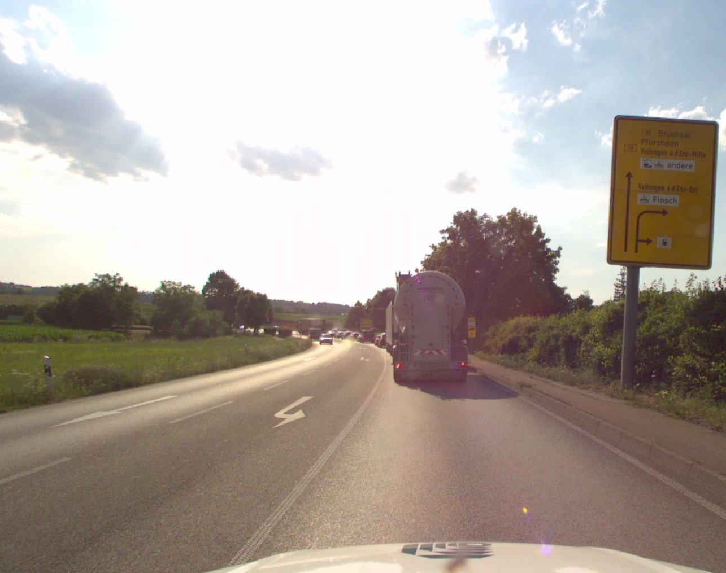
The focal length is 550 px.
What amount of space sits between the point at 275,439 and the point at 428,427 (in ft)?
8.43

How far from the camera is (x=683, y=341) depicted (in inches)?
409

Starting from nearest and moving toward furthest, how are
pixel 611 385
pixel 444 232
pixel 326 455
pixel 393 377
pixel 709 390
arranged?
pixel 326 455 → pixel 709 390 → pixel 611 385 → pixel 393 377 → pixel 444 232

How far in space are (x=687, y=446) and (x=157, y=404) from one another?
11039mm

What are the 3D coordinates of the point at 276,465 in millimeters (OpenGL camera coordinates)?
(-979, -2119, -6582)

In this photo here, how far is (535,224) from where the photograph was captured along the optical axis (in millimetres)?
46026

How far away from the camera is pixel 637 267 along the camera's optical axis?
48.9 ft

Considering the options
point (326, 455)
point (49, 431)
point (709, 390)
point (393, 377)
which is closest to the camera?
point (326, 455)

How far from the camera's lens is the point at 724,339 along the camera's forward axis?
356 inches

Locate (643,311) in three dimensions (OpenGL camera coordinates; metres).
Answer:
(7.91, -0.66, -14.37)

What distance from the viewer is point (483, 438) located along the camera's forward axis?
25.5 ft

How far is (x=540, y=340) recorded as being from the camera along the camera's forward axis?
2285cm

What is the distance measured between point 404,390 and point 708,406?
856 cm

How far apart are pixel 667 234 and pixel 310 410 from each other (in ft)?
30.0

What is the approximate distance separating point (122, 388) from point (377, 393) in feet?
24.6

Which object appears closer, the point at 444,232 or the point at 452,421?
the point at 452,421

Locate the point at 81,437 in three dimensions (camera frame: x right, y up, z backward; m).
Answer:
(-4.25, -2.33, -9.01)

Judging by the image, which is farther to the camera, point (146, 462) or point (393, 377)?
point (393, 377)

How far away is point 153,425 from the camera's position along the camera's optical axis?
32.6 feet

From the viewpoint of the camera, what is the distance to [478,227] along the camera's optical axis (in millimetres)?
48556

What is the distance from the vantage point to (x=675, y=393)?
10608 mm

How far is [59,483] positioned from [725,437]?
801 centimetres

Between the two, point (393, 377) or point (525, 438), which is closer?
point (525, 438)
